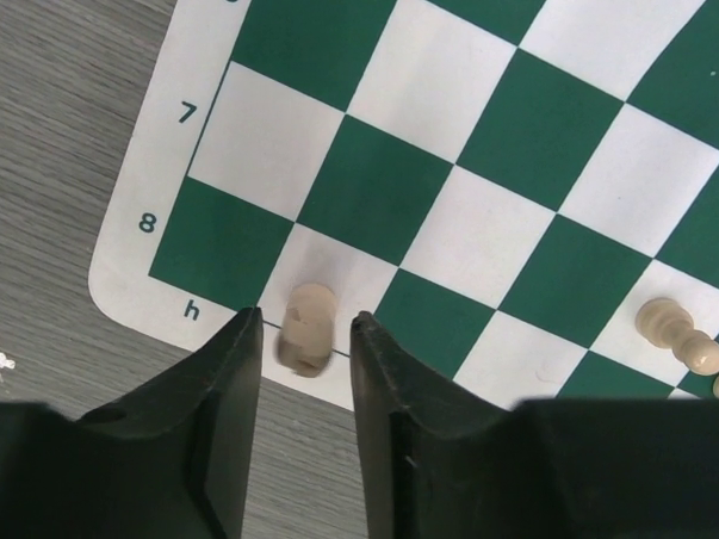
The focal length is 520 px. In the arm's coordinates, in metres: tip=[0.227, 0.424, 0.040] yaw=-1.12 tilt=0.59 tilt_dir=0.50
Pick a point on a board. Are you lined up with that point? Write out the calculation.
Board: at (500, 146)
Spot straight below the gripper: (304, 304)
Gap right in the image ~ 0.060 m
Gap up in the image ~ 0.049 m
Image right, in the arm's axes = (cos(yaw), sin(yaw)) = (cos(-1.12), sin(-1.12)) = (0.436, -0.900)
Image up, in the arm's axes = (-sin(yaw), cos(yaw)) = (0.900, 0.436)
Move = gap right * image right + gap up * image up = 0.060 * (0.436, -0.900) + 0.049 * (0.900, 0.436) = (0.070, -0.033) m
Target = tip + move = (0.227, 0.424) + (0.070, -0.033) = (0.297, 0.391) m
Length of the move = sqrt(0.070**2 + (-0.033)**2) = 0.077 m
Lined up (within 0.02 m)? 0.077 >= 0.02, so no
